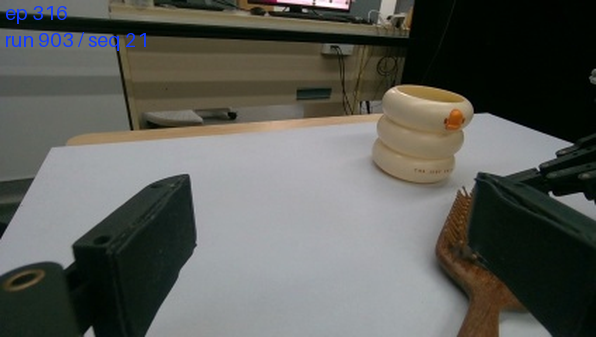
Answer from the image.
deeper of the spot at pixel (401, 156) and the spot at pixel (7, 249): the spot at pixel (401, 156)
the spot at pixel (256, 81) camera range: 1.499 m
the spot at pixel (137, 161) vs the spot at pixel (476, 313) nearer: the spot at pixel (476, 313)
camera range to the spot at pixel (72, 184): 0.301 m
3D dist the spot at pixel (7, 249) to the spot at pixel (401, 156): 0.367 m
